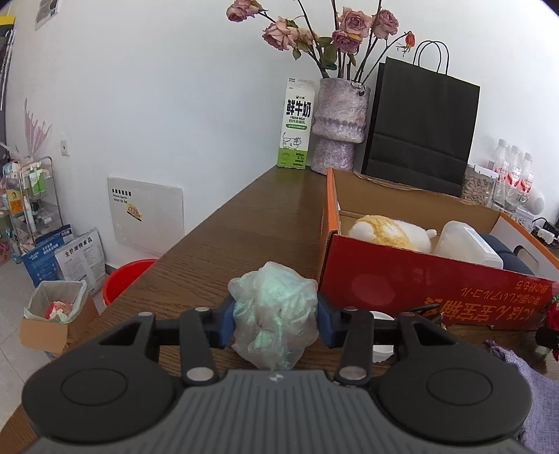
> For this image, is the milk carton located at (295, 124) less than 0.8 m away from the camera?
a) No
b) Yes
b)
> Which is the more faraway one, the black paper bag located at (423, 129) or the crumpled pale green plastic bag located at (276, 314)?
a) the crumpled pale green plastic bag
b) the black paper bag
b)
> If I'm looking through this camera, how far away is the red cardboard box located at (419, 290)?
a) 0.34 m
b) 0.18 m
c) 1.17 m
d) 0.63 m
b)
